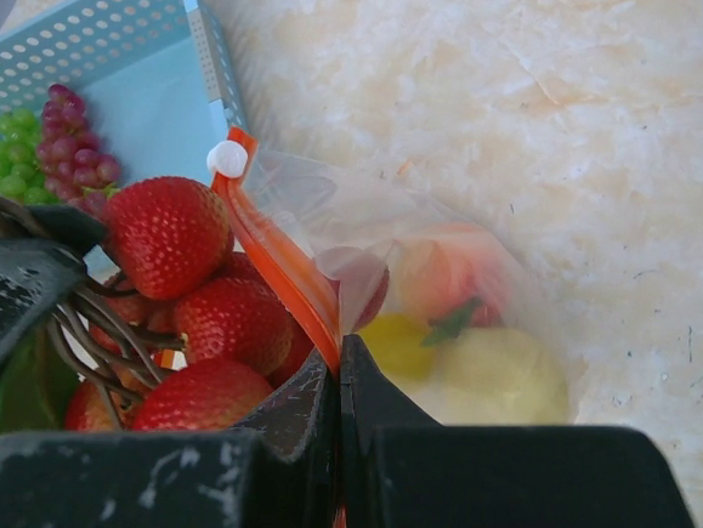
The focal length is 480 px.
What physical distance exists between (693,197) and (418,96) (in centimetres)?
21.7

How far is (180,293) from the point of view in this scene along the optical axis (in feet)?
0.490

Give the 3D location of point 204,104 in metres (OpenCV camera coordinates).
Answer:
(-0.136, -0.147, 0.443)

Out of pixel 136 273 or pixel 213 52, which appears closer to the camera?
pixel 136 273

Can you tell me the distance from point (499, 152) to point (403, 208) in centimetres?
8.6

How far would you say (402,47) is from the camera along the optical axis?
0.404 m

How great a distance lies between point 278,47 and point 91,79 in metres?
0.198

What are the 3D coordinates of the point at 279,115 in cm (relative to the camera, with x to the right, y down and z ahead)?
(-6.3, -13.1, 42.5)

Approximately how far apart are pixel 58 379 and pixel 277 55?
36.3cm

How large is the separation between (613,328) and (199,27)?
0.375 meters

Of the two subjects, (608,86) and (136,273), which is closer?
(136,273)

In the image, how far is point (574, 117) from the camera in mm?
361

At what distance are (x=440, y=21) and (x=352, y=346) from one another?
36.3 cm

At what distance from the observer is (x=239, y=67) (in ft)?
1.453

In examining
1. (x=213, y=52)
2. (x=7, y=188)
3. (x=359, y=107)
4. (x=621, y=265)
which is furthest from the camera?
(x=7, y=188)

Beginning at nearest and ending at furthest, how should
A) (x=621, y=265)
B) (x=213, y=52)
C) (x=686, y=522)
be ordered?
(x=686, y=522) < (x=621, y=265) < (x=213, y=52)

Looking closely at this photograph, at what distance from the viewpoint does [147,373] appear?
0.146 metres

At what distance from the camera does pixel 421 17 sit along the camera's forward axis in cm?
40.4

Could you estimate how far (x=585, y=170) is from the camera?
353 millimetres

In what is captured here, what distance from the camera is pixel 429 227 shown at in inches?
14.30

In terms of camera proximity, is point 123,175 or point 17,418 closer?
point 17,418

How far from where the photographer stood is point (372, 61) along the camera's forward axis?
41.0 cm

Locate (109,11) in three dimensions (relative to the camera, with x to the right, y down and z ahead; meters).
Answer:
(-0.208, -0.217, 0.410)
